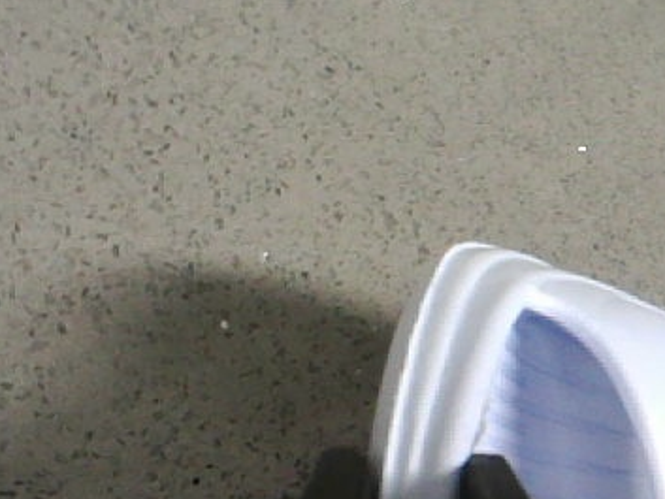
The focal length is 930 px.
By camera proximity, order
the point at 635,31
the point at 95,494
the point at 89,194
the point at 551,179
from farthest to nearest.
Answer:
the point at 635,31 → the point at 551,179 → the point at 89,194 → the point at 95,494

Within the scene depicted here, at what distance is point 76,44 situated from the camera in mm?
248

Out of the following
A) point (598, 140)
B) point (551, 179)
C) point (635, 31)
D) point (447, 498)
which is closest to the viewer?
point (447, 498)

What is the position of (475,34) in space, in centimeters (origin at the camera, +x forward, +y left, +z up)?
(37.5, -5.8, 8.7)

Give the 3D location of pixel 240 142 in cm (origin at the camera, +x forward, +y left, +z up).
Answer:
(27.1, 2.6, 3.1)

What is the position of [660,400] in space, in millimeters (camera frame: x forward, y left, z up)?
(163, -59, -27)

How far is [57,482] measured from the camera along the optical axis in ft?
0.660

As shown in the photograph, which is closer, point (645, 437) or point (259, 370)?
point (645, 437)

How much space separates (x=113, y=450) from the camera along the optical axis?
0.212 m

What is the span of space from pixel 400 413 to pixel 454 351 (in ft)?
0.054

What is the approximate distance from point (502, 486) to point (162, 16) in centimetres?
20.4

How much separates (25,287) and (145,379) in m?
0.034

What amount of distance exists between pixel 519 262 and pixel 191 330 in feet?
0.341

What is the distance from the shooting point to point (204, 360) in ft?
0.769

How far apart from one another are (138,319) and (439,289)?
0.104m

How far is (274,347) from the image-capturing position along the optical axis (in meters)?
0.250

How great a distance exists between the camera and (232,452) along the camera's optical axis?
0.230 metres

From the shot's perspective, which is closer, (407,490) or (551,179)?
(407,490)

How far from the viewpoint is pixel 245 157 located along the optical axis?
0.270 metres

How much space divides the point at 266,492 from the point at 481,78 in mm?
200

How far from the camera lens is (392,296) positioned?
286 millimetres

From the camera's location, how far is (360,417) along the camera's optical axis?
10.21 inches
